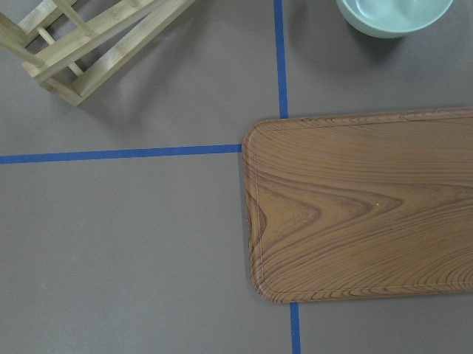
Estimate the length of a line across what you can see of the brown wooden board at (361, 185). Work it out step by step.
Real span ~ 21.7 cm
Endpoints: (357, 115), (368, 297)
Span in the image = sqrt((368 - 357)**2 + (297 - 115)**2) = 182 px
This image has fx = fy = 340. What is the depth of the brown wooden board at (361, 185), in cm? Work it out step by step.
Depth = focal length * real span / span in the image = 340 * 21.7 / 182 = 40.5 cm
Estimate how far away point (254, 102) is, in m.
0.427
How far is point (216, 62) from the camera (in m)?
0.431
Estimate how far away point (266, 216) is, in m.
0.410
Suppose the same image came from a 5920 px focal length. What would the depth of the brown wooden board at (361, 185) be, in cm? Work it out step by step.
Depth = focal length * real span / span in the image = 5920 * 21.7 / 182 = 705.8 cm
